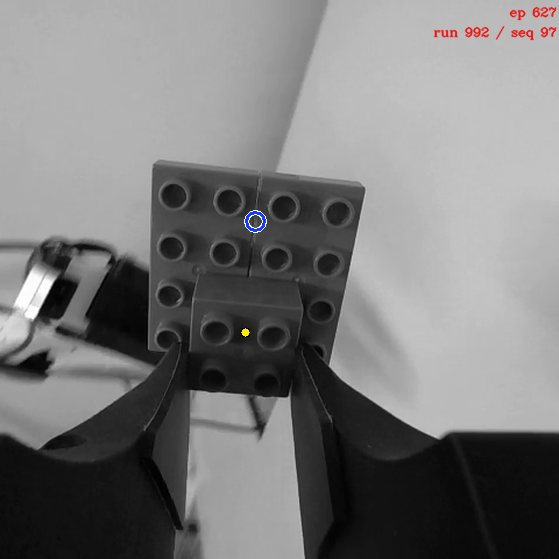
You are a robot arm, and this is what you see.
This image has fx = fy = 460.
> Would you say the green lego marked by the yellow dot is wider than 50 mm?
No
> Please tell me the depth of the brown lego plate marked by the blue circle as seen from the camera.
About 134 mm
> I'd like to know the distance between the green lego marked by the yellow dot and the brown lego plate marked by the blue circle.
About 32 mm
